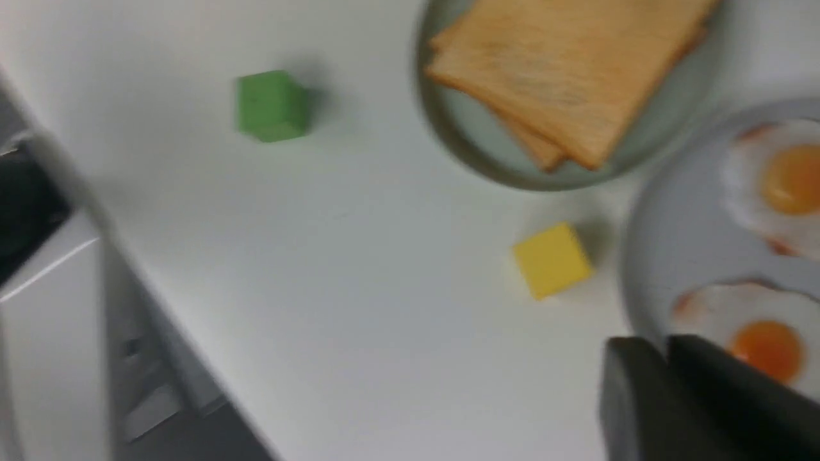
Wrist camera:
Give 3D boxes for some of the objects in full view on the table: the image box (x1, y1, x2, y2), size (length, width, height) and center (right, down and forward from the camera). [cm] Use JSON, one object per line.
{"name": "green cube", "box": [237, 70, 309, 143], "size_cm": [4.0, 3.5, 3.5], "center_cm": [-9.0, -8.0, 39.7]}

